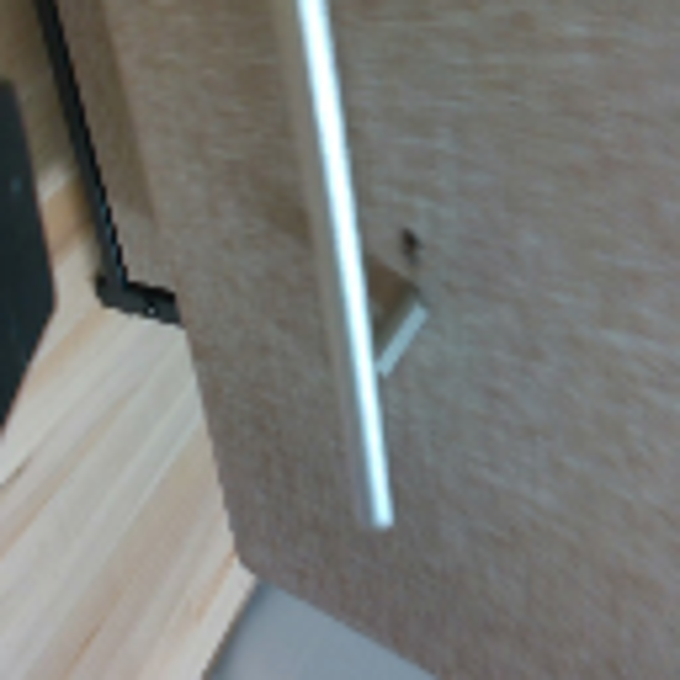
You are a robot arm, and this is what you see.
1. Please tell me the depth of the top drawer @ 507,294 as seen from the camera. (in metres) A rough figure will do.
Depth: 0.17 meters.
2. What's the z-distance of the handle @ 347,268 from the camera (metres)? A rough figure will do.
Roughly 0.16 meters from the viewpoint.
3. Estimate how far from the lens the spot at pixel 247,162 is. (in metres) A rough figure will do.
Its depth is about 0.20 meters.
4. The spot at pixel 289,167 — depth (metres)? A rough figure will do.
That's 0.19 meters.
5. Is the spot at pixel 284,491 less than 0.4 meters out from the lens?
yes
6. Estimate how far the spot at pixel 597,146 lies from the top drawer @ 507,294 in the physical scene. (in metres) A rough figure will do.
approx 0.04 meters
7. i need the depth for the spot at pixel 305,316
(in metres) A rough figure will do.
Close to 0.21 meters.
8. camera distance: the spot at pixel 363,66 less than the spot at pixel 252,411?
yes
